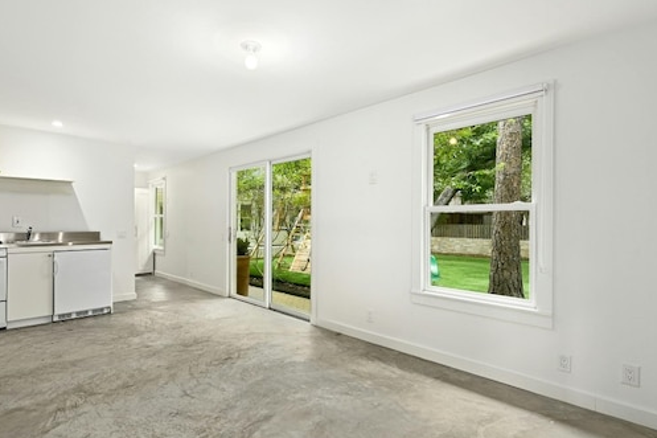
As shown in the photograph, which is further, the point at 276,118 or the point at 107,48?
the point at 276,118

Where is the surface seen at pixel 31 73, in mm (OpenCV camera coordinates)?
(-2526, -1233, 3218)

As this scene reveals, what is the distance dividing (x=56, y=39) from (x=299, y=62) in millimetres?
1715

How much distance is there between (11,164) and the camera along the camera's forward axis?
4908 millimetres

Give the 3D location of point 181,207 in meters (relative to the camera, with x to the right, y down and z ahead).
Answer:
(-2.90, -0.23, 7.60)

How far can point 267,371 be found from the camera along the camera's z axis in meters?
3.24

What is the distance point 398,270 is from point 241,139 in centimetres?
319

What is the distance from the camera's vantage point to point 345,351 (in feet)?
12.6

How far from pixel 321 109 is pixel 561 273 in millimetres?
2742

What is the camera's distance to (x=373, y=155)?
415 centimetres

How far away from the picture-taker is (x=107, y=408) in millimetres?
2513

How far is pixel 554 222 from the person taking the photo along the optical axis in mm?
2928

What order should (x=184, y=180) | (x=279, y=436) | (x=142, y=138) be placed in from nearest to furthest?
(x=279, y=436)
(x=142, y=138)
(x=184, y=180)

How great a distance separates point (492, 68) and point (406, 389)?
2.60 m

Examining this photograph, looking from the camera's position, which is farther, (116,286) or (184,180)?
(184,180)

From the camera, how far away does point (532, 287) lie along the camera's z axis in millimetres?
3088

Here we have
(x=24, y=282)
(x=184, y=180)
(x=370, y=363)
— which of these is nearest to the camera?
(x=370, y=363)

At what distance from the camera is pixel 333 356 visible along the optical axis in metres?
3.67

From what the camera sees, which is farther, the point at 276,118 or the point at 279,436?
the point at 276,118

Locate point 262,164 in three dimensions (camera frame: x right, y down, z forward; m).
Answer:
(-0.98, -0.79, 5.71)

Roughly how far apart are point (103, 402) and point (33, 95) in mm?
3081

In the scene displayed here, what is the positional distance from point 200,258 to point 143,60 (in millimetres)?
4543

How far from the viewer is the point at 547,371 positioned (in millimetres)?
2925
